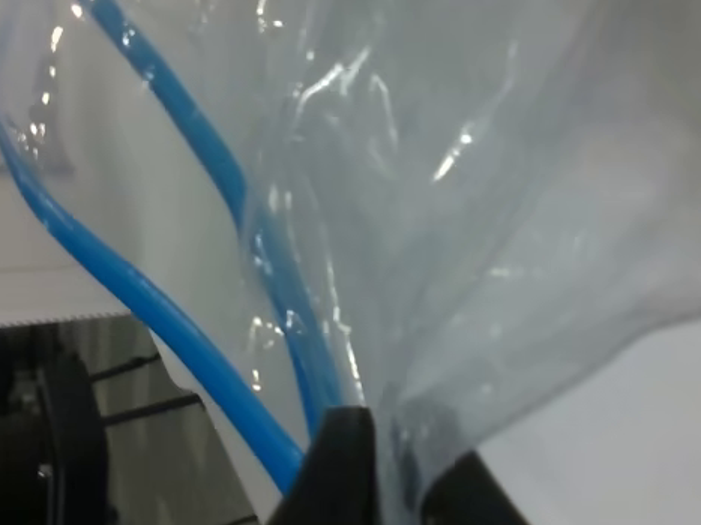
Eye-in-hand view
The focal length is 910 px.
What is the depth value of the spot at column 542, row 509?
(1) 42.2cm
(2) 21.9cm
2
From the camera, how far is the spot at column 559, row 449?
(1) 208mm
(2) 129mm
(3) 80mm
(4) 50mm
1
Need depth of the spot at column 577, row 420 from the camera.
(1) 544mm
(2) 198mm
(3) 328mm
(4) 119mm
2
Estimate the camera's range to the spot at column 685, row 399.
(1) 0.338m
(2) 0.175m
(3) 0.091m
2
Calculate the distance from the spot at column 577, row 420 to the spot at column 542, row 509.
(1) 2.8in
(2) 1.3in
2
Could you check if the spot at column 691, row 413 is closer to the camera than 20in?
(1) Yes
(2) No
1
